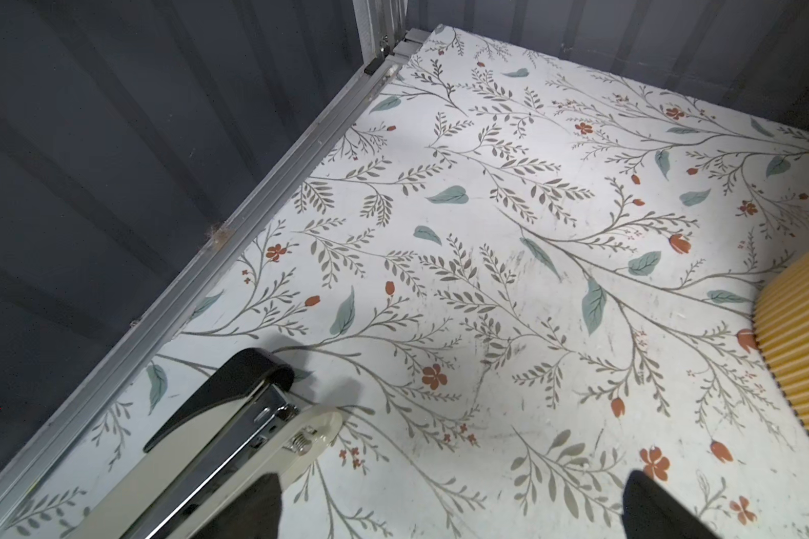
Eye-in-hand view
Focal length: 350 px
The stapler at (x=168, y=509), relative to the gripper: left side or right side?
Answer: left
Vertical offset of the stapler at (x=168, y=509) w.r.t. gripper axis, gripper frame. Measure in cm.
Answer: down: 5.8 cm
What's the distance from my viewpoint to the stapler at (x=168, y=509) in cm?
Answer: around 15.0 cm
